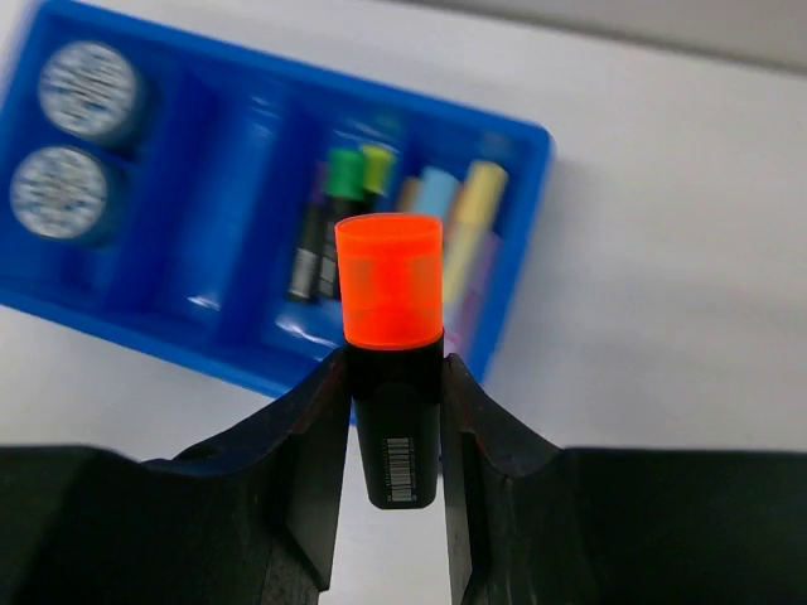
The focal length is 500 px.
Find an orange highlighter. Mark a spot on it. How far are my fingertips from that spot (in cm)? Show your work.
Where the fingertips would meet: pixel (395, 362), depth: about 14.9 cm
Orange highlighter: pixel (391, 252), depth: about 11.4 cm
Ahead = object depth - fingertip depth = 11.4 - 14.9 = -3.5 cm
Right of the fingertips: about 0.1 cm
Down from the fingertips: about -3.0 cm
Total distance = sqrt(ahead^2 + right^2 + down^2) = sqrt((-3.5)^2 + 0.1^2 + (-3.0)^2) = 4.6 cm
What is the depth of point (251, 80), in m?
0.324
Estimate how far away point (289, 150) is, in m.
0.346
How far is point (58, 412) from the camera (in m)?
0.388
